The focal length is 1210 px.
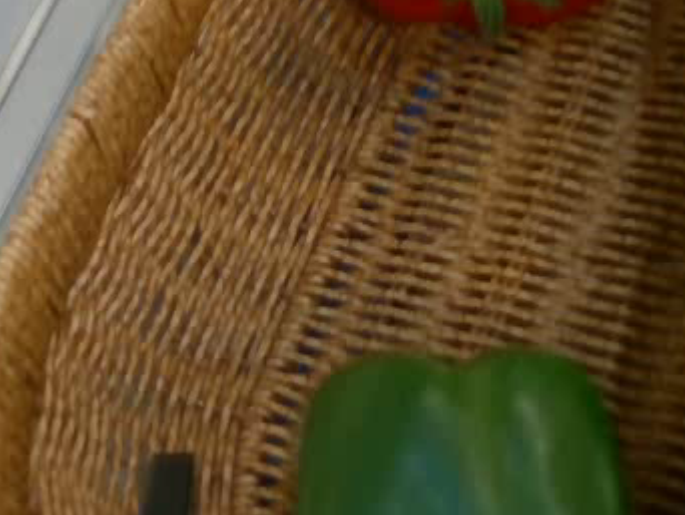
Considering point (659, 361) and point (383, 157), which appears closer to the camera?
point (659, 361)

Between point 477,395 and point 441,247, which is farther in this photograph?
point 441,247

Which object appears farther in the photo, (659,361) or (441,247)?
(441,247)

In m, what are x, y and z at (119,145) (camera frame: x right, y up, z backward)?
(-0.054, 0.027, -0.292)

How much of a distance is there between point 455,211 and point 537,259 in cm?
2.6

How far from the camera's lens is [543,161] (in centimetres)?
33.4

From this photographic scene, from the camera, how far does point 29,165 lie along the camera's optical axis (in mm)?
414

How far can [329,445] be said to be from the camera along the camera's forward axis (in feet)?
0.794

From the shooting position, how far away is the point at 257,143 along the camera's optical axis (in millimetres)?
330

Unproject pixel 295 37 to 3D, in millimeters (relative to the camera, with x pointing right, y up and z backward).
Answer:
(-13, 62, -341)

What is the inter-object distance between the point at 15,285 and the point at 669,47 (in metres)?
0.189

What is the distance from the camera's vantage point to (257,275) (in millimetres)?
322

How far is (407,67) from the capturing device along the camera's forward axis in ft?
1.151

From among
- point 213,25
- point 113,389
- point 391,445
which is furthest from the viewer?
point 213,25

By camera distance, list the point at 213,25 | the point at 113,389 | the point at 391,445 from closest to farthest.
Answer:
the point at 391,445 → the point at 113,389 → the point at 213,25

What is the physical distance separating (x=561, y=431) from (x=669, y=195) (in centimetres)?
10.7

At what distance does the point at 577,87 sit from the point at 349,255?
0.078 m

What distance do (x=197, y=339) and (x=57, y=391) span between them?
44 millimetres

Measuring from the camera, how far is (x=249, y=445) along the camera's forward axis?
30.5 cm

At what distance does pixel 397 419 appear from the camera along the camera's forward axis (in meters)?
0.240

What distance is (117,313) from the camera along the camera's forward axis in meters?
0.294

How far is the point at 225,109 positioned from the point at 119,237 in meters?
0.050

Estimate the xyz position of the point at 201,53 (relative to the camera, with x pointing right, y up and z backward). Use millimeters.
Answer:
(-37, 54, -316)
